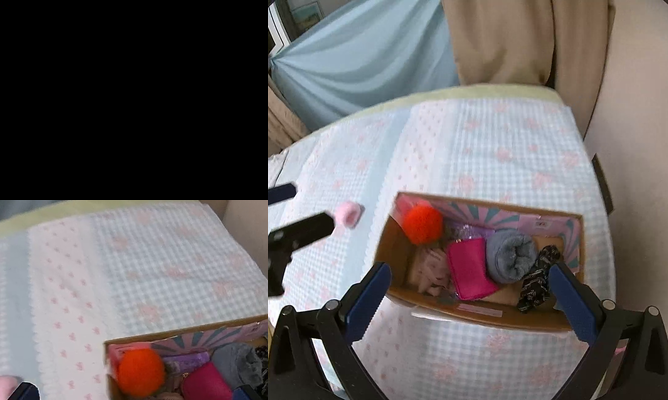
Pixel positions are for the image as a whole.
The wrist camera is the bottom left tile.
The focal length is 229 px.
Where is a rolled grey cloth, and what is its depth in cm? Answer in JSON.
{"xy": [237, 364], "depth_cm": 30.3}
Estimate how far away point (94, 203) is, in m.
0.577
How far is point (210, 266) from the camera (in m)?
0.463
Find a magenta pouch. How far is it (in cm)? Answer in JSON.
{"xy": [207, 394], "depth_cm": 30.1}
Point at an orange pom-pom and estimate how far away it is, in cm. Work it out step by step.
Pixel: (140, 372)
Edge pixels: (141, 348), (141, 398)
Apparent size = 398 - 348 = 50 px
Physical size: about 6.7 cm
Distance from the camera = focal length * physical size / apparent size = 229 * 6.7 / 50 = 30.7 cm
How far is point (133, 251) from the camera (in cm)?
47.9
